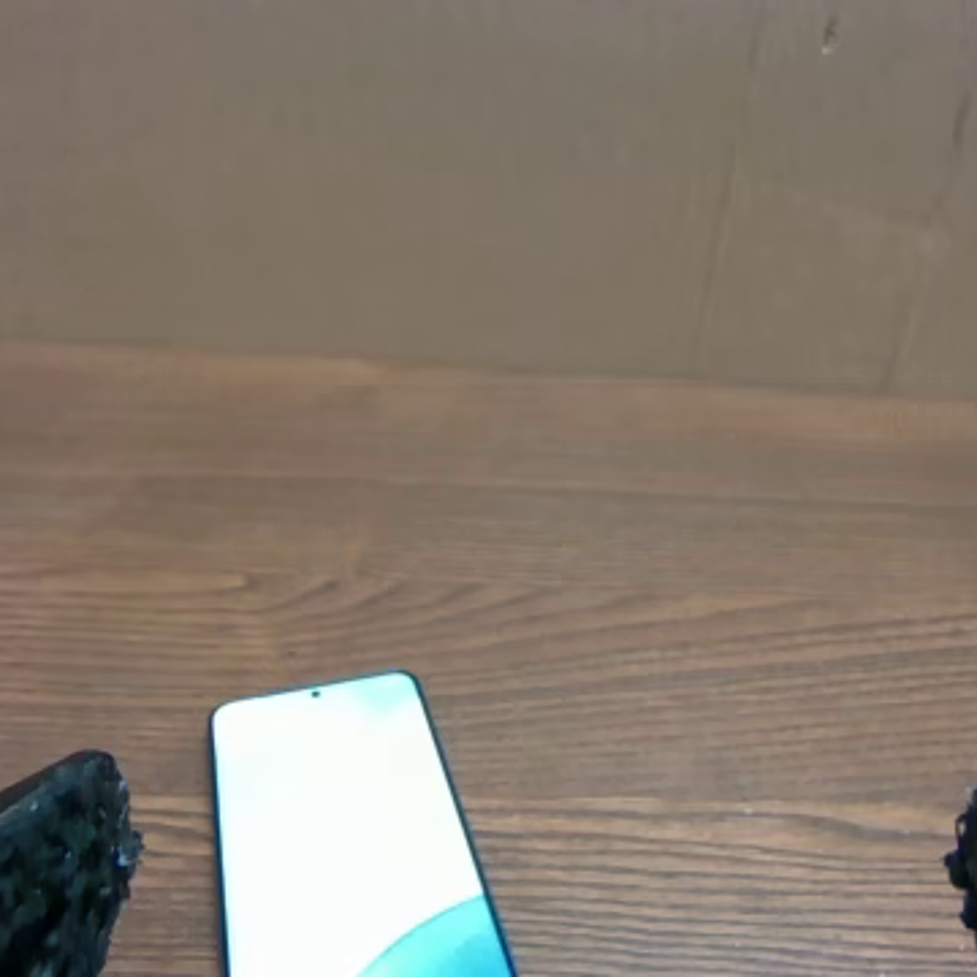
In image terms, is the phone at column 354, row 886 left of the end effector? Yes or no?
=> Yes
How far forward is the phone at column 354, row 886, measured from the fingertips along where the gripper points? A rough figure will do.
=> About 0.11 m along the axis.
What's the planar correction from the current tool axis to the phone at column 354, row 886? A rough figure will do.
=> Shift 0.06 m left and 0.15 m down.
